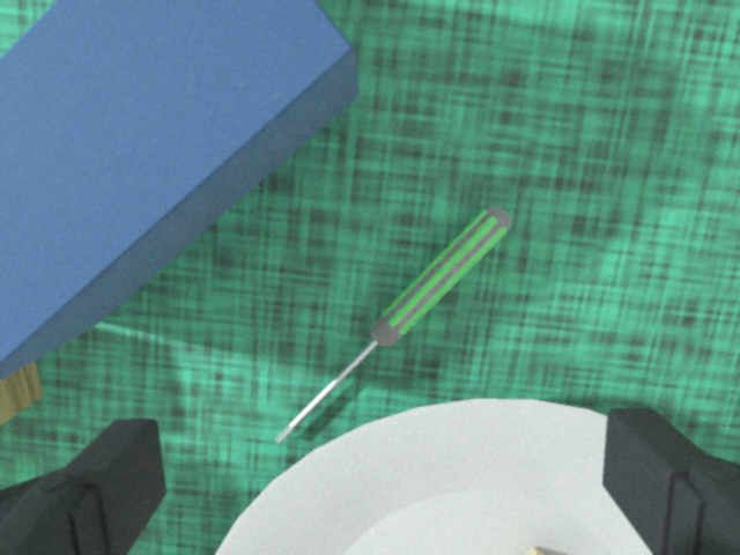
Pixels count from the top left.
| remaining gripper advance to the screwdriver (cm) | 10.1 |
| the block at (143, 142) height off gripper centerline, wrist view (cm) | up: 6.5 |
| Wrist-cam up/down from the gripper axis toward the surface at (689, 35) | up |
